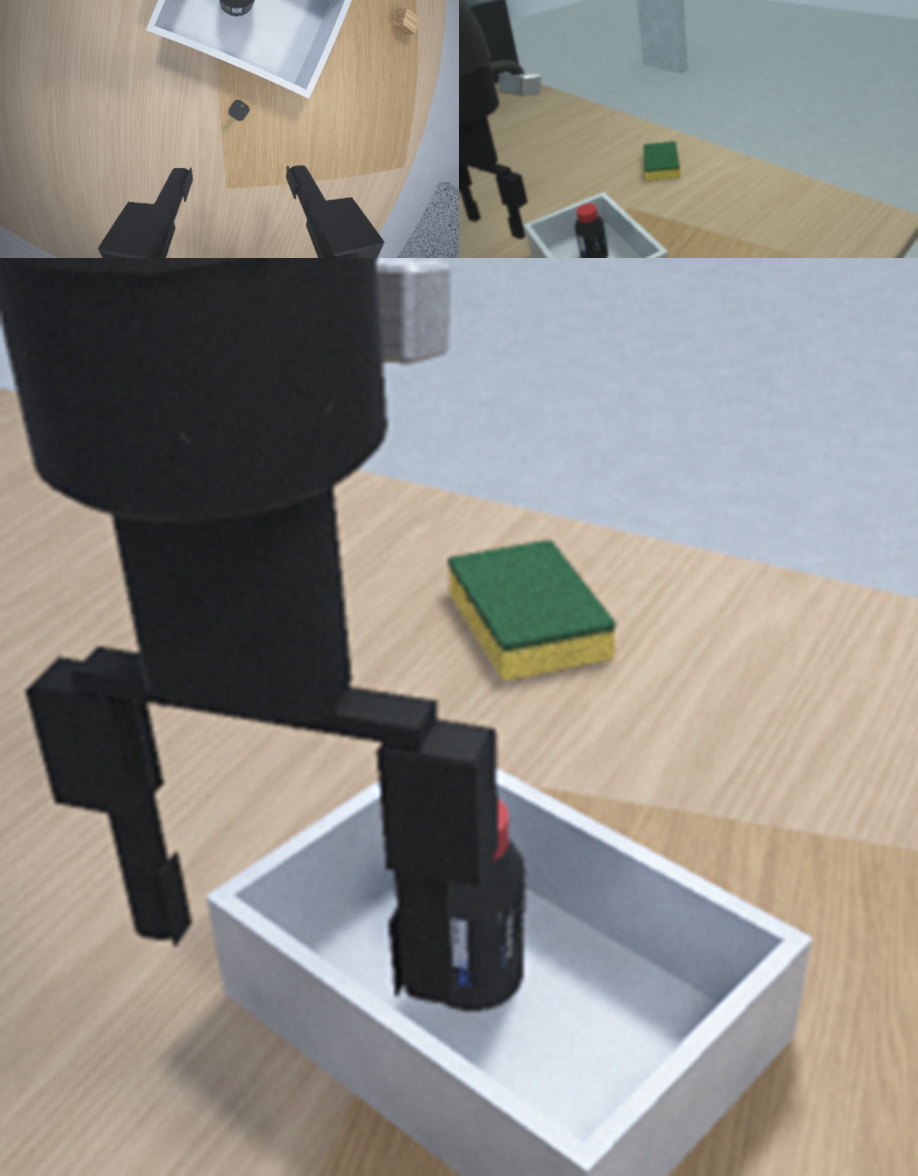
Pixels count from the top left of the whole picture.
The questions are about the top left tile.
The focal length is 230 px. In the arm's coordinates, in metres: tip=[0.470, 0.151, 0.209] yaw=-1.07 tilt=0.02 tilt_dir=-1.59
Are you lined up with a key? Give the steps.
Key: at (237, 113)
Spot straight below the gripper: (236, 115)
Error right in the picture: about 0.001 m
Error up in the picture: about 0.002 m
Picture right, in the arm's axes = (cos(yaw), sin(yaw)) = (cos(-1.07), sin(-1.07)) = (0.480, -0.877)
Picture up, in the arm's axes = (-sin(yaw), cos(yaw)) = (0.877, 0.480)
Move = error right * picture right + error up * picture up = 0.001 * (0.480, -0.877) + 0.002 * (0.877, 0.480) = (0.002, 0.000) m
New position = tip + move = (0.470, 0.151) + (0.002, 0.000) = (0.472, 0.151) m
Length of the move = sqrt(0.002^2 + 0.000^2) = 0.002 m
Lined up (within 0.02 m)? 0.002 < 0.02, so yes
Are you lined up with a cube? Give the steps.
Cube: at (405, 21)
Spot straight below the gripper: (236, 115)
Error right in the picture: about 0.239 m
Error up in the picture: about 0.137 m
Picture right, in the arm's axes = (cos(yaw), sin(yaw)) = (cos(-1.07), sin(-1.07)) = (0.480, -0.877)
Picture up, in the arm's axes = (-sin(yaw), cos(yaw)) = (0.877, 0.480)
Move = error right * picture right + error up * picture up = 0.239 * (0.480, -0.877) + 0.137 * (0.877, 0.480) = (0.235, -0.144) m
New position = tip + move = (0.470, 0.151) + (0.235, -0.144) = (0.705, 0.007) m
Length of the move = sqrt(0.235^2 + (-0.144)^2) = 0.276 m
Lined up (within 0.02 m)? 0.276 >= 0.02, so no
